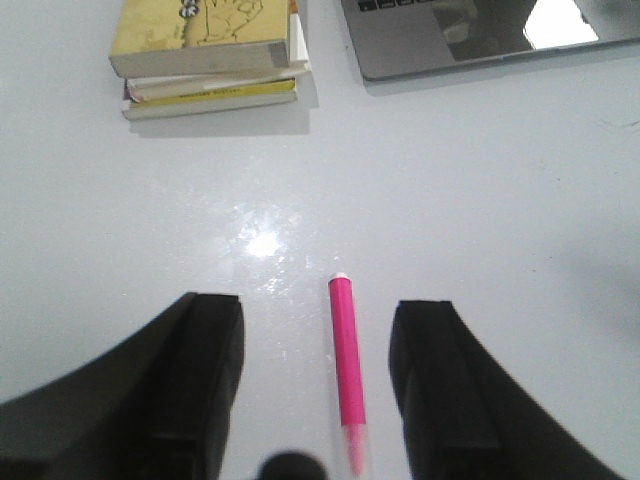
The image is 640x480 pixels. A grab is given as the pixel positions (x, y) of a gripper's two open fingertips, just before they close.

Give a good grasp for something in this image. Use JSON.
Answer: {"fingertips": [[318, 356], [375, 351]]}

